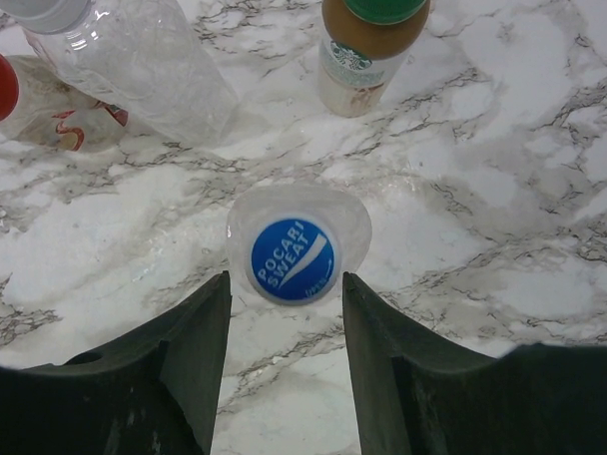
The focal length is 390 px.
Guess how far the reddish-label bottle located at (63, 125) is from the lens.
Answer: Its depth is about 0.28m.
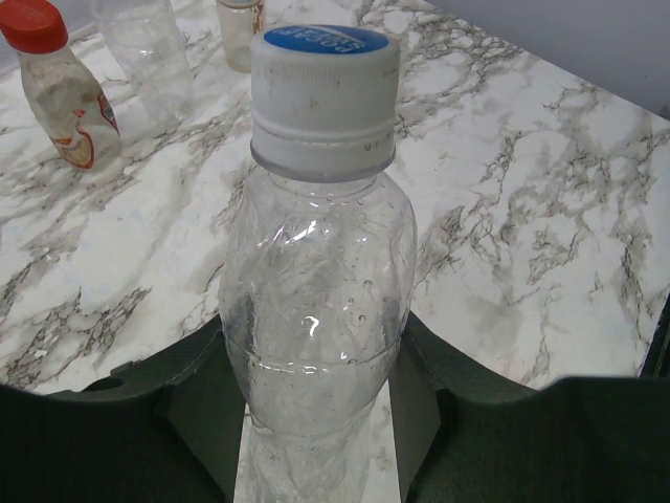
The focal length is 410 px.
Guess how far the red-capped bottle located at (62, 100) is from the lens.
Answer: Its depth is about 0.34m.
